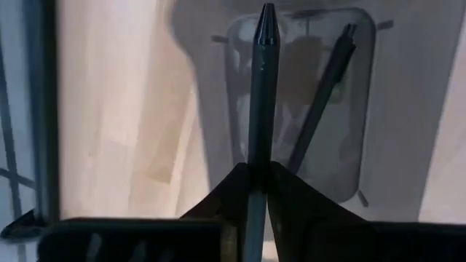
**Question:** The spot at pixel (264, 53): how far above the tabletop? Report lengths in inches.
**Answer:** 4.8 inches.

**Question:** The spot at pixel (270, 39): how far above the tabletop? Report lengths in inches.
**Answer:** 4.8 inches.

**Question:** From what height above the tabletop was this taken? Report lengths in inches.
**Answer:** 8.4 inches.

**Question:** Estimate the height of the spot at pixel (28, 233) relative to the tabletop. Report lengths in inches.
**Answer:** 1.1 inches.

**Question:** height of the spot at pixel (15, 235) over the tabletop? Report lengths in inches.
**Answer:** 1.3 inches.

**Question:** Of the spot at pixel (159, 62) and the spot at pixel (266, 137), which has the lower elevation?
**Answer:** The spot at pixel (159, 62).

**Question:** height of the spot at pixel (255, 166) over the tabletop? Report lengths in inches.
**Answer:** 4.9 inches.

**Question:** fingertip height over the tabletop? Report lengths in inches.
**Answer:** 4.6 inches.

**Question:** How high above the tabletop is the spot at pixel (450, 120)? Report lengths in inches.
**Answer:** 0.0 inches.

